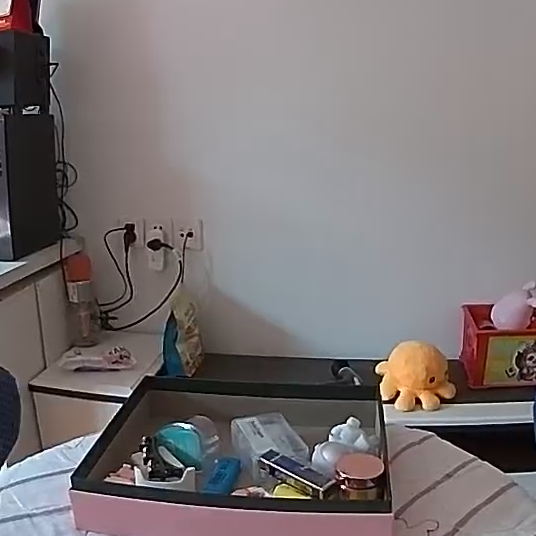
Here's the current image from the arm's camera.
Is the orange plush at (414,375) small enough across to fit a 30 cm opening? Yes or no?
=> Yes.
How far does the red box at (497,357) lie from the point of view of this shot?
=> The camera sees the red box at (497,357) at a depth of 1444 mm.
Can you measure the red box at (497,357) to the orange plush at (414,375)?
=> The segment joining the red box at (497,357) and the orange plush at (414,375) has a length of 238 mm.
